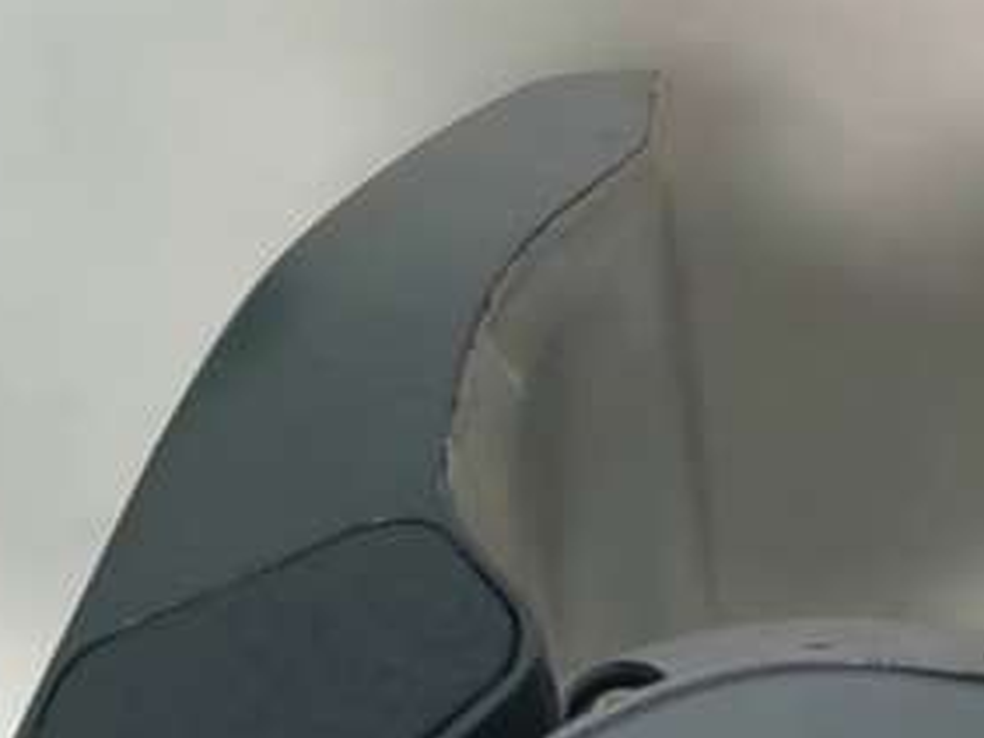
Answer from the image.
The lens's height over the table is 7.4 in.
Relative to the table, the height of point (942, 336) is 0.0 in.
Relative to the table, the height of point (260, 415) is 4.7 in.
